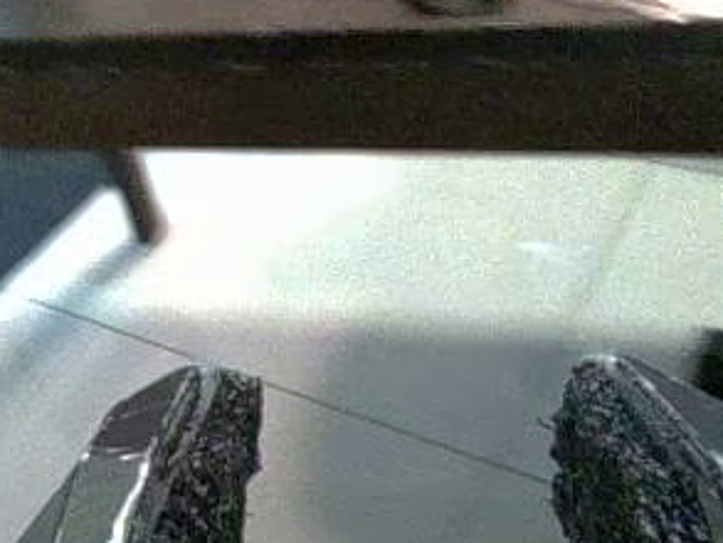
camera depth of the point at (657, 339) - 111 centimetres
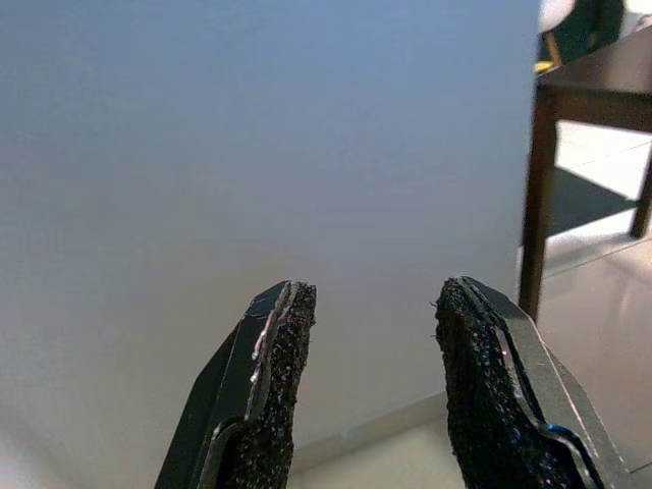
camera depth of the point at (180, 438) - 7 centimetres
